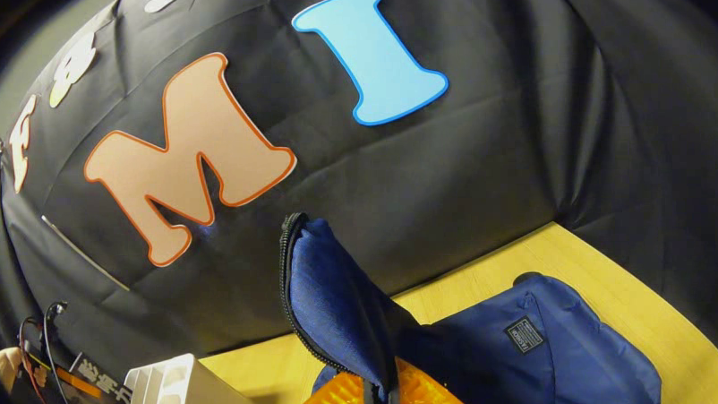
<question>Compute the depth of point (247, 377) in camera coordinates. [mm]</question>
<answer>I'd say 488 mm.</answer>
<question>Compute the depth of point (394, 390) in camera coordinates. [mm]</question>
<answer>About 92 mm from the camera.</answer>
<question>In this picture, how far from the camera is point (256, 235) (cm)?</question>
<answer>Point (256, 235) sits about 46.6 cm away.</answer>
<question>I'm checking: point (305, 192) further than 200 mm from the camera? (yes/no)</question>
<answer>yes</answer>
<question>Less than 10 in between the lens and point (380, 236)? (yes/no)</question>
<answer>no</answer>
